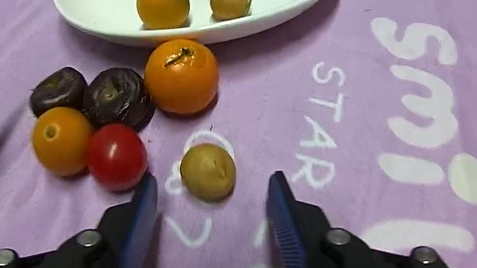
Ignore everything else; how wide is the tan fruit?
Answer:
Just about 2.5 cm.
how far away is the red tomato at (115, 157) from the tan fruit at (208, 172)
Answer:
I get 4.2 cm.
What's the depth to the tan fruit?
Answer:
It's roughly 12.7 cm from the lens.
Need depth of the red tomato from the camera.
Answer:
Roughly 13.0 cm.
